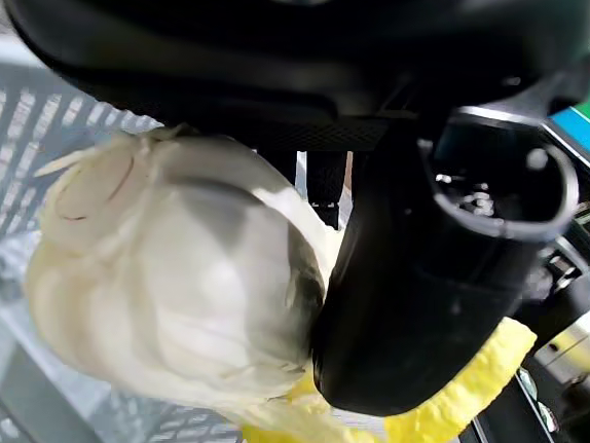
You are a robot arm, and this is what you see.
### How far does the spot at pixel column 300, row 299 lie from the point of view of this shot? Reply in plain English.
About 2.9 in from the camera.

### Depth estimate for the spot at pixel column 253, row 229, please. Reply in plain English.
About 2.8 in from the camera.

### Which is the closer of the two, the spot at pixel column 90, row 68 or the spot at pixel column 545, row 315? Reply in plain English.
The spot at pixel column 90, row 68 is closer to the camera.

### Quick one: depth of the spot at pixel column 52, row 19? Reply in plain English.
Close to 1.8 in.

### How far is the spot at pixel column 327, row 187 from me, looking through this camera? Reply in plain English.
Estimated at 5.9 in.

